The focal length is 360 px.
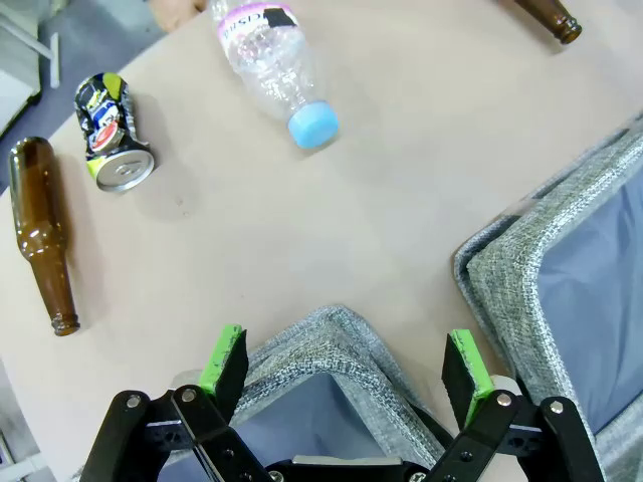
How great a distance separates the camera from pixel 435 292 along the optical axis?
0.23m

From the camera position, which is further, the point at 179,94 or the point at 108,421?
the point at 179,94

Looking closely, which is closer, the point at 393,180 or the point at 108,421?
the point at 108,421

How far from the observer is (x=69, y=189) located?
27.9cm

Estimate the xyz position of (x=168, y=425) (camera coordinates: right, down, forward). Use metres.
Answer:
(-0.045, 0.047, 0.088)

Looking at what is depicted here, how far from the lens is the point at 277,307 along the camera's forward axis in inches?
9.65

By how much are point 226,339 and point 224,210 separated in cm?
14.8

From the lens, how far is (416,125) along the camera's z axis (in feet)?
0.80

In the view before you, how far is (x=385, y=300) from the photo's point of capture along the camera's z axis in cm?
23.7

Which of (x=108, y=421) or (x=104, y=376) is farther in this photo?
(x=104, y=376)

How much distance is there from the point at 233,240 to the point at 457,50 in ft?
0.75

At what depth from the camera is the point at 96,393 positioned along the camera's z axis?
25.9 centimetres

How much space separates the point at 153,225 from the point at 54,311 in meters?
0.12

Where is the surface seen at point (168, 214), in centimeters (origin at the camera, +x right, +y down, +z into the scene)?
(-12.5, -3.5, 26.1)

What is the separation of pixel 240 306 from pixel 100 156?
0.519 ft

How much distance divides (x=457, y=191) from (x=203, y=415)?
0.21 m

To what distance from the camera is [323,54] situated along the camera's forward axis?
0.837 feet

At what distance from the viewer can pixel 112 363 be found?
0.26 meters

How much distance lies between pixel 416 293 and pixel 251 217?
0.13 metres

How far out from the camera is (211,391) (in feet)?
0.33

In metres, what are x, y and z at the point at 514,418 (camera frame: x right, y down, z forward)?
(0.051, 0.043, 0.083)
